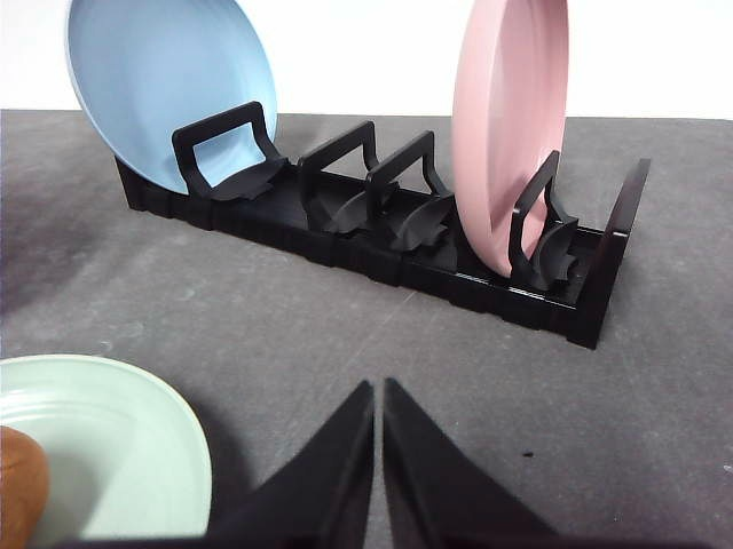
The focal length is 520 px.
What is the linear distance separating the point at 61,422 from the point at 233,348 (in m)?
0.09

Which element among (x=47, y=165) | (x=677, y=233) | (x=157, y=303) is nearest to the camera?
(x=157, y=303)

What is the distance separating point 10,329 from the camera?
32.7 cm

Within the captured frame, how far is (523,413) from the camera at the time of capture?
0.27 m

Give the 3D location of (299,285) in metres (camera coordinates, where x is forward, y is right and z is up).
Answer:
(0.367, -0.055, -0.009)

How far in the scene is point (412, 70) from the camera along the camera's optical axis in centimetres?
66.7

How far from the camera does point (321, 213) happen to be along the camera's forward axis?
1.237 ft

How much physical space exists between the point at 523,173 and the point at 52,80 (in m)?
0.66

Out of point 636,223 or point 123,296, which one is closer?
point 123,296

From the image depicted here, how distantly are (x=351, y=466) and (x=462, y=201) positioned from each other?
0.22 meters

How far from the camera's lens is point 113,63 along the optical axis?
1.319 feet

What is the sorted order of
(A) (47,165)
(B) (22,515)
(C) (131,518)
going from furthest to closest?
1. (A) (47,165)
2. (C) (131,518)
3. (B) (22,515)

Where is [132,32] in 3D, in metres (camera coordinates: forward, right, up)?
(0.417, -0.196, 0.193)

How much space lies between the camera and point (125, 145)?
1.318ft

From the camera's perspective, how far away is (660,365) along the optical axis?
30.0 centimetres

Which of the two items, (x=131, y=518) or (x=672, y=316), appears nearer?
(x=131, y=518)

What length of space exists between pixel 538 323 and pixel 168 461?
0.729 ft

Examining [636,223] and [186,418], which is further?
[636,223]

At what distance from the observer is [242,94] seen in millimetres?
501

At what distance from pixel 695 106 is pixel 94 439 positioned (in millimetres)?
747

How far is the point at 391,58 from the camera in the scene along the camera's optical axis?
66.2 centimetres

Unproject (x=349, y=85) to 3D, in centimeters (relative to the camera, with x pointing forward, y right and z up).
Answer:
(68.2, -3.5, 24.7)

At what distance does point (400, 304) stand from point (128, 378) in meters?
0.17
